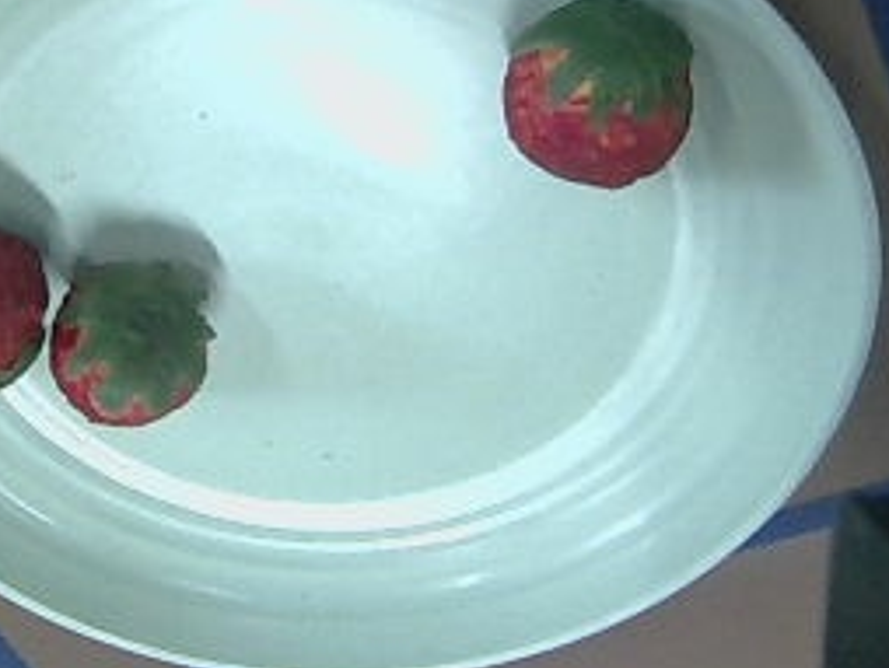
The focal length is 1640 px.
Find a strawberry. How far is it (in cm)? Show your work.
Pixel: (596, 96)
Edges: (505, 90), (691, 90)
Apparent size = 691 - 505 = 186 px
Actual size: about 2.9 cm
Depth = focal length * actual size / apparent size = 1640 * 2.9 / 186 = 25.6 cm
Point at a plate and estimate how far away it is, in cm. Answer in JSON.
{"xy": [512, 396], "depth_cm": 33.0}
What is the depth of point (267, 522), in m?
0.353
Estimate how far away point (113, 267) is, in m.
0.314
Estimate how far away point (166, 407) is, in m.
0.304
